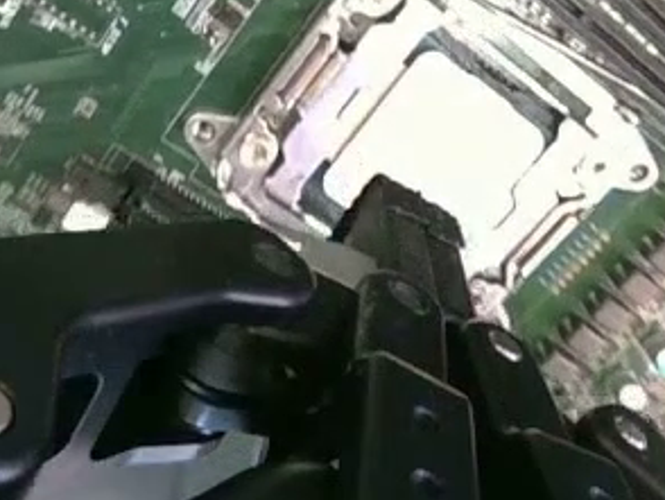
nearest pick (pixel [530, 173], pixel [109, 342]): pixel [109, 342]
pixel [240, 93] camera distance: 9 inches
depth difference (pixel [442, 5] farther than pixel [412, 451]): 5 inches
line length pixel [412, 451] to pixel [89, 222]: 6 inches
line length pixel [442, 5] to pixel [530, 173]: 2 inches
